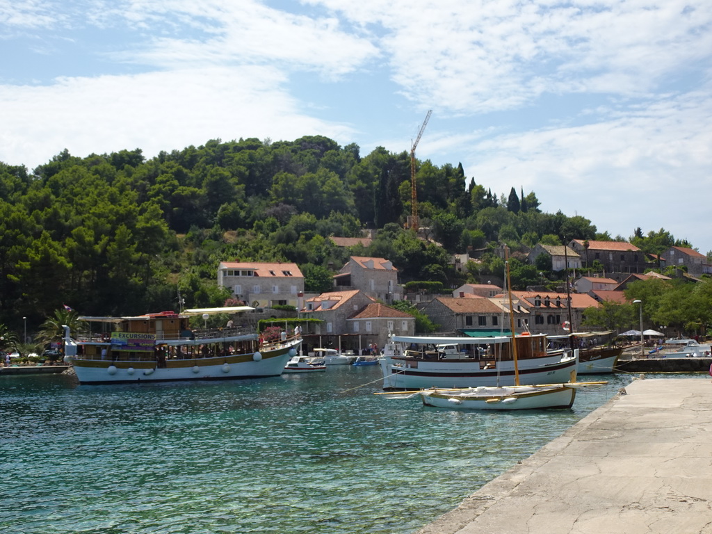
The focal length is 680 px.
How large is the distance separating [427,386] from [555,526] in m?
28.8

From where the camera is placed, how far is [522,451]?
19438 mm

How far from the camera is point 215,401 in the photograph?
37188 millimetres

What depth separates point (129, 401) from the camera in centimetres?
3856

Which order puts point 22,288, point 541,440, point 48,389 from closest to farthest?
point 541,440 < point 48,389 < point 22,288

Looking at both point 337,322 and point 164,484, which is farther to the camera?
point 337,322

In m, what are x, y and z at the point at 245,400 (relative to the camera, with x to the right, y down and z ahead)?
(-6.09, 7.35, 37.25)

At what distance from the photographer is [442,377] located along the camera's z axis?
1469 inches

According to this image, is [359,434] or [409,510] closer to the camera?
[409,510]

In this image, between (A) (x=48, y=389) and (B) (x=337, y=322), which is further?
(B) (x=337, y=322)

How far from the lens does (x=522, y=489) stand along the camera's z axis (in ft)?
37.1

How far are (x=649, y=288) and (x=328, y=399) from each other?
51.4 meters

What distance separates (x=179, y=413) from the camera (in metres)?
32.4

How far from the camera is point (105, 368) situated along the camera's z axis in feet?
166

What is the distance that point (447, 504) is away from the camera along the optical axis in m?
14.1

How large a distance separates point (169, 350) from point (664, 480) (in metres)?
46.1

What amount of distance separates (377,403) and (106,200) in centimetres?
5688

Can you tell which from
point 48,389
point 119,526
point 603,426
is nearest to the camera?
point 119,526

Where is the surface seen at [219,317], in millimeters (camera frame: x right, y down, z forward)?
(-14266, 5263, 70875)

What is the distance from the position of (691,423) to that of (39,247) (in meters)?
62.8

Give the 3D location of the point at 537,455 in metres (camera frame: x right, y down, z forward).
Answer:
(3.80, 3.93, 14.18)

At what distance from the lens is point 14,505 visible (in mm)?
16031

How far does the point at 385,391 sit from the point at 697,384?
16.1 meters
